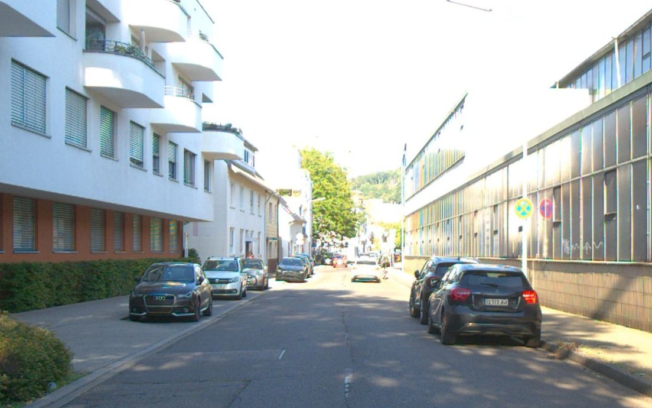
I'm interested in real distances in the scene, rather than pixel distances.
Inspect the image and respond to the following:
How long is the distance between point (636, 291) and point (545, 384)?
705cm

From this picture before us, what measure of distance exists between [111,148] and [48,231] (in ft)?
12.1

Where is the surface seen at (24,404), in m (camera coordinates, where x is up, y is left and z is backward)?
(-2.09, 3.30, -10.46)

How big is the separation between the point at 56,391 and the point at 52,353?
643 millimetres

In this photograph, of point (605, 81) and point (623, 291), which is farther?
point (605, 81)

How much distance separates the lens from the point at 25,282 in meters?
26.1

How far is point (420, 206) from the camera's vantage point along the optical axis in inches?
2668

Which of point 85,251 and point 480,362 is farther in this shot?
point 85,251

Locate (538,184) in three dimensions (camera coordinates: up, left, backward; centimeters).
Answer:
(53, -625, -2782)

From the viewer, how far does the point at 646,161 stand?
17.9m

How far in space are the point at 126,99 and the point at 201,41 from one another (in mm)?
10507

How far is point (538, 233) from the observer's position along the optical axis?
2778 cm

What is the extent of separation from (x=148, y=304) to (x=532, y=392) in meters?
13.9

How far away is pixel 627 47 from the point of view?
125ft

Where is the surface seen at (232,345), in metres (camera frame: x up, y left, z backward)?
(-2.39, 1.66, -16.89)

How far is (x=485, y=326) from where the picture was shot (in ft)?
55.1

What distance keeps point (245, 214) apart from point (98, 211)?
27240 millimetres

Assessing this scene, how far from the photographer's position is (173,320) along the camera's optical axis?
23.5 m

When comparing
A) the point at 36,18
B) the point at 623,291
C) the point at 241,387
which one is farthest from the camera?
the point at 36,18

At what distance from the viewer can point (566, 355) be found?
51.1ft

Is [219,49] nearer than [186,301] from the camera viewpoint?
No

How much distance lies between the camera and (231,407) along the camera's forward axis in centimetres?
989

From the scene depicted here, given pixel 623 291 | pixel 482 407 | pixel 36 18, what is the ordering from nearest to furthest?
pixel 482 407 < pixel 623 291 < pixel 36 18
